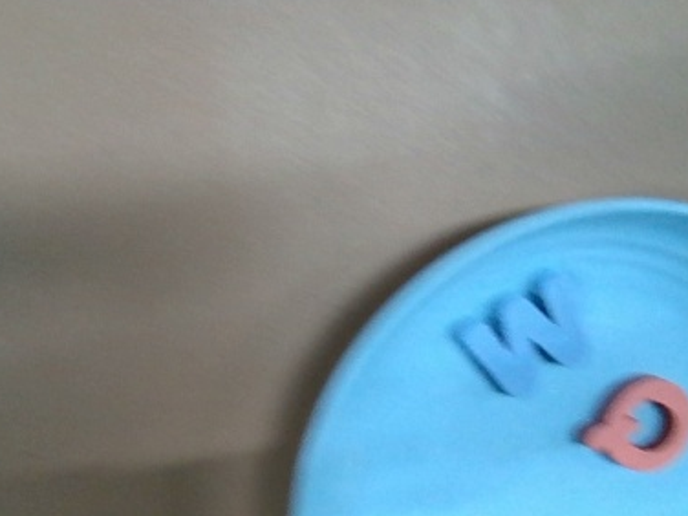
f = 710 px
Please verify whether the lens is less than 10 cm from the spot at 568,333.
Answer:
No.
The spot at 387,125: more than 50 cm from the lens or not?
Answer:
No.
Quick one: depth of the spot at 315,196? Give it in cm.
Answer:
21.9 cm.
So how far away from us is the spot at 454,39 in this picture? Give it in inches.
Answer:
8.7 in.
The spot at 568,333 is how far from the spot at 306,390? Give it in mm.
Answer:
85 mm.
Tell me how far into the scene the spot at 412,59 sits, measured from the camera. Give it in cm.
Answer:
21.9 cm.
